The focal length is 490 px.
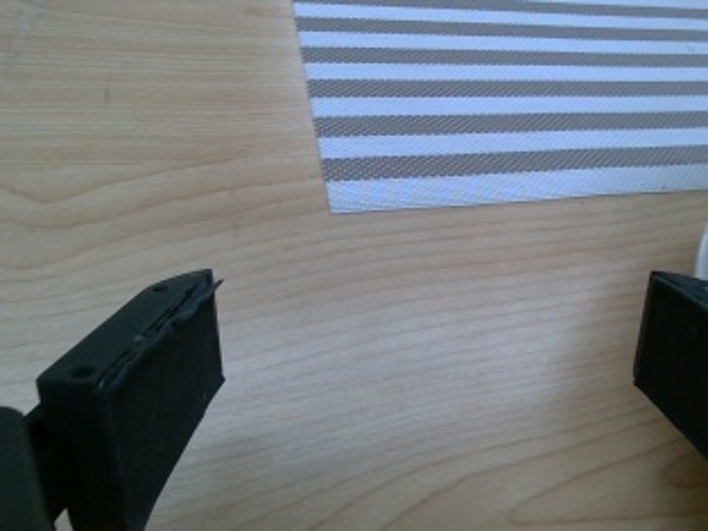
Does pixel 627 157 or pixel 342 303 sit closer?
pixel 342 303

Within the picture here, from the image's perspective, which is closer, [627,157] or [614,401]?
[614,401]

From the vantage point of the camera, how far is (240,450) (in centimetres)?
12.9

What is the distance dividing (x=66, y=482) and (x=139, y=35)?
19.9cm

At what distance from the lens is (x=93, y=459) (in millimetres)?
63

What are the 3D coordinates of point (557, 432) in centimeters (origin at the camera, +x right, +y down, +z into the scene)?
(6.0, 4.9, 14.0)

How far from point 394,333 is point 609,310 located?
0.254ft

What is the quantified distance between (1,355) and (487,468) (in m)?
0.14

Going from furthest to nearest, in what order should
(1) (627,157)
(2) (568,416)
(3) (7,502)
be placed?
(1) (627,157), (2) (568,416), (3) (7,502)

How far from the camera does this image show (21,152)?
17.1 centimetres

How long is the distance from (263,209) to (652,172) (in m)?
0.17

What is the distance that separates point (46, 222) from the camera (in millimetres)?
158

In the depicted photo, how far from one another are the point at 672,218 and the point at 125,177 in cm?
21.0

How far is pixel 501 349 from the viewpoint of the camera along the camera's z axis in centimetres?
15.2

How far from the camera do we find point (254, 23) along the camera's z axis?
0.22 m

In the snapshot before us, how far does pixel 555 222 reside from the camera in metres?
0.18

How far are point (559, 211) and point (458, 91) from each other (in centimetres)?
7.2

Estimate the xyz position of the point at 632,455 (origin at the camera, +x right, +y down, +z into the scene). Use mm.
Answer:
(82, 56, 139)

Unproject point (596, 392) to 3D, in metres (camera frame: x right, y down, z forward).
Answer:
(0.076, 0.040, 0.148)

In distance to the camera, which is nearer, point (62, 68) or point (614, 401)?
point (614, 401)

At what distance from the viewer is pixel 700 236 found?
189mm

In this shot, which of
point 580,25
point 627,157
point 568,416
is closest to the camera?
point 568,416

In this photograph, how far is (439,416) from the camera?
0.14 m
